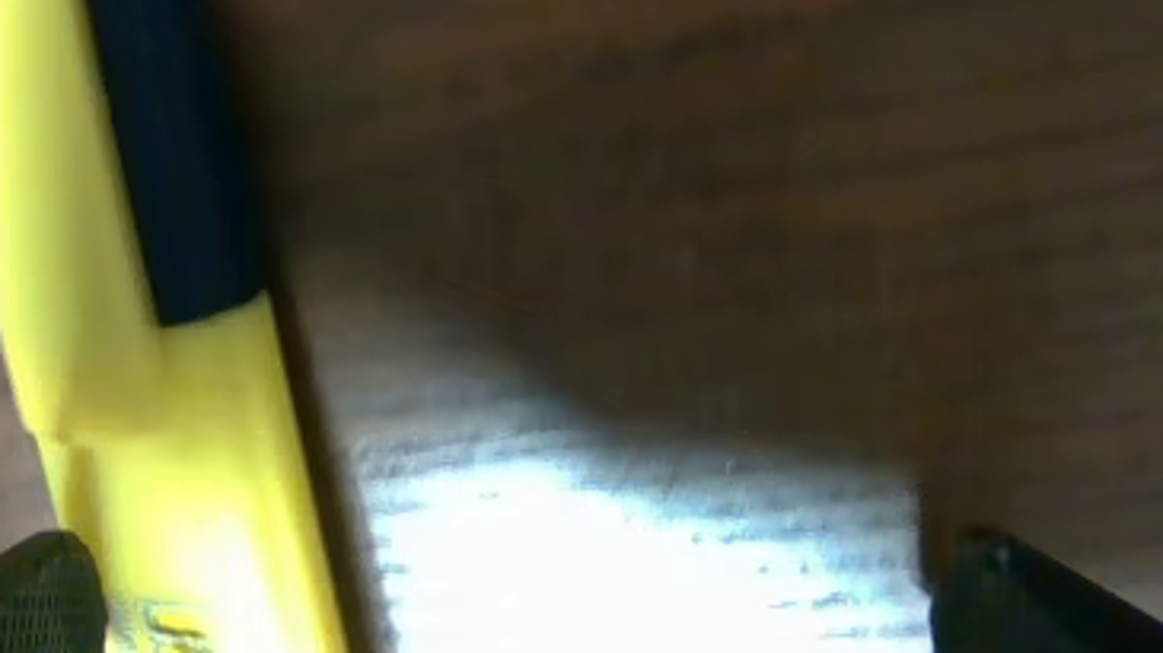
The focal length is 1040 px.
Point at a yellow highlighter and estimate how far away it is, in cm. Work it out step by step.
Pixel: (78, 74)
Endpoints: (24, 418), (278, 357)
Span in pixels = √((278 - 24)² + (418 - 357)²) = 261 px
Physical span ≈ 2.3 cm
Depth = focal length × physical span / span in pixels = 1040 × 2.3 / 261 = 9.2 cm
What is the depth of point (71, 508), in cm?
9.6
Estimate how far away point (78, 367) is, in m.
0.091
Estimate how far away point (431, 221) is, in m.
0.101
